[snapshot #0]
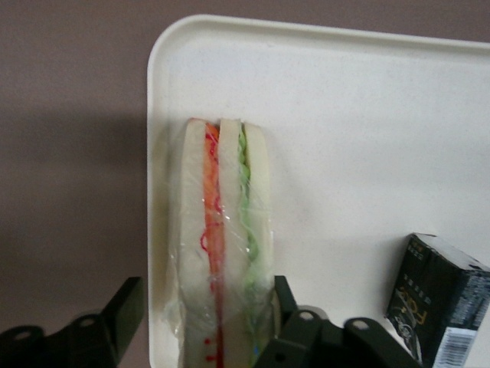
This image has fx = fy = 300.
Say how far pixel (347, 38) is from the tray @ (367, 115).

around 0.051 m

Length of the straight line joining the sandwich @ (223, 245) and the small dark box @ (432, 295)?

around 0.139 m

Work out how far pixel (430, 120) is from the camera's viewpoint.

around 0.203 m

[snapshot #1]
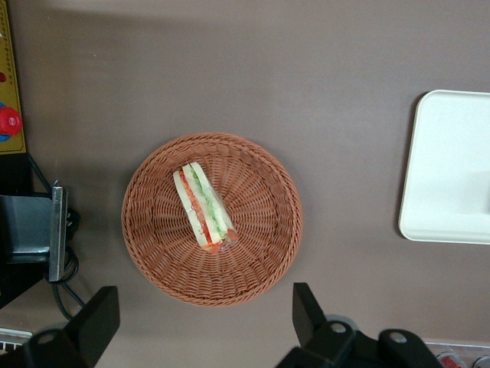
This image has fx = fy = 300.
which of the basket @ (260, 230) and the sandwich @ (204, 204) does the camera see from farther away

the basket

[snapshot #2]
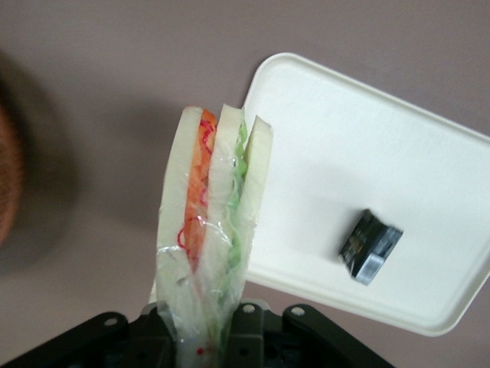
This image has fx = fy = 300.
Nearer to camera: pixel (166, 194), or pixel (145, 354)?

pixel (145, 354)

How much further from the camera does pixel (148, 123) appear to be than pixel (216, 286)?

around 0.216 m

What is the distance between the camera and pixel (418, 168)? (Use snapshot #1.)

around 0.525 m

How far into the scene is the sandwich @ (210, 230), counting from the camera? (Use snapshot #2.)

around 0.133 m

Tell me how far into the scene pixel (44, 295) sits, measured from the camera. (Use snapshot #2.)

around 0.392 m

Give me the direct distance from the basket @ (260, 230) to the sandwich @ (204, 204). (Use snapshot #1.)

around 0.138 m

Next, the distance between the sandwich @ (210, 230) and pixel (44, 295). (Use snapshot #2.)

around 0.383 m

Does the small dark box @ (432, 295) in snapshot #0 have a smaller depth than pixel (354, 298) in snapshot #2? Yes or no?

yes

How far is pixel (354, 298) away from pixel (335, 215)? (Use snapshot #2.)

around 0.127 m

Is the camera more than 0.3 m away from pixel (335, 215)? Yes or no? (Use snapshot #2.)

yes

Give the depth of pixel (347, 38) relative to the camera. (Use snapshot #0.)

around 0.187 m

